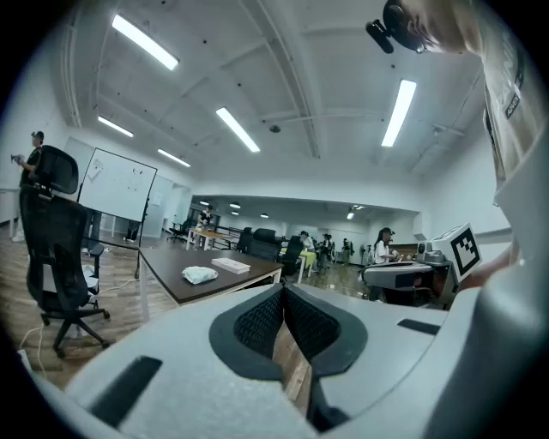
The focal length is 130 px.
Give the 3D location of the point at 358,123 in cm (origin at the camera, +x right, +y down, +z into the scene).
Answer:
(163.7, -200.6, 207.8)

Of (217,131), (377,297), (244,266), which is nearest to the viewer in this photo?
(244,266)

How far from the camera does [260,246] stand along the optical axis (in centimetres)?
170.8

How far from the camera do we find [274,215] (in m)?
5.72

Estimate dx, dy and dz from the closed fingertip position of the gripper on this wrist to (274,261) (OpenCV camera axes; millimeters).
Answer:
(-69, 477, 1467)

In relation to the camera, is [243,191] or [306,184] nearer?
[306,184]

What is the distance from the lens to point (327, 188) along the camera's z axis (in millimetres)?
3132

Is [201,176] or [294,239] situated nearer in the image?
[294,239]

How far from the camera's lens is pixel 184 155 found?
169.06 inches

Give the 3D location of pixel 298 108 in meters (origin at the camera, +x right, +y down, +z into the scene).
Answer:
(0.383, -2.142, 2.037)

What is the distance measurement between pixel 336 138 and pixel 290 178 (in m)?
1.59

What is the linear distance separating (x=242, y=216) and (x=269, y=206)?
4.403 ft

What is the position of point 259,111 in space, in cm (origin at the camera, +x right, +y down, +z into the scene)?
(-43.6, -241.5, 240.4)

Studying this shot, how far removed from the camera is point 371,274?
16.2 centimetres

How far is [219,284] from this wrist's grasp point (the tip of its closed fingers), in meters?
0.71

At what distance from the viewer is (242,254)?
1632 mm

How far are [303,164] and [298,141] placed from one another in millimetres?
631

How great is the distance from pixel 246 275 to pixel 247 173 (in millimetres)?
3881

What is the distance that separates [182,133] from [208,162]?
1692 millimetres

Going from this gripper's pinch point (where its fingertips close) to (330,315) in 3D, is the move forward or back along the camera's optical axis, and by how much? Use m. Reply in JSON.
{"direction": "back", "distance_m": 0.051}

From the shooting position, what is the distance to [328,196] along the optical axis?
3087 mm

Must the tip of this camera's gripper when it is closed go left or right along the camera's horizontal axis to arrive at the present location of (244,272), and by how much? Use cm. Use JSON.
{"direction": "left", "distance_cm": 27.3}

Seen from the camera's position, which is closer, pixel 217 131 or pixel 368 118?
pixel 368 118

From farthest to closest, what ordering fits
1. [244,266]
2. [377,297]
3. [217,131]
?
[217,131]
[377,297]
[244,266]

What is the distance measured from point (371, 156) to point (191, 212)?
276.34 inches

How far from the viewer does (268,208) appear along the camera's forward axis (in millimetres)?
5789

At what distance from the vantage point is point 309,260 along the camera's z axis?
321.9 cm
